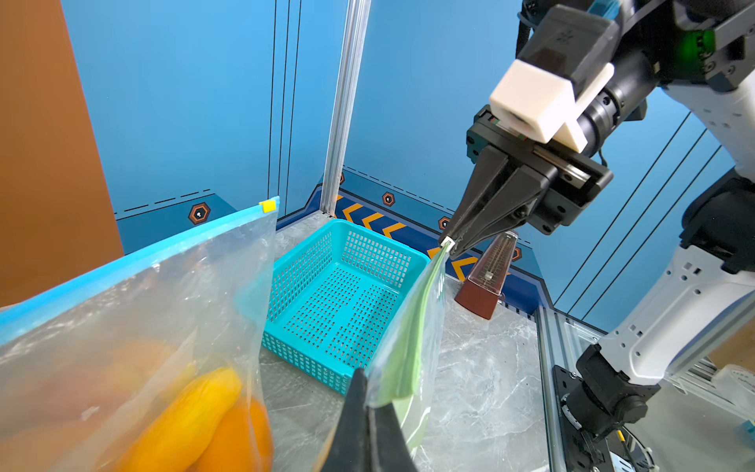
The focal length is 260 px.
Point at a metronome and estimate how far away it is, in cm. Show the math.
Location: (488, 277)
Edges: (471, 311), (516, 234)
Apparent size = sqrt((516 - 471)^2 + (311 - 234)^2) = 89 px
Real size: about 20.6 cm
Depth = focal length * real size / apparent size = 260 * 20.6 / 89 = 60.2 cm
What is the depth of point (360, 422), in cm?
6.9
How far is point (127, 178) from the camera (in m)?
0.412
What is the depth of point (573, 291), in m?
0.706
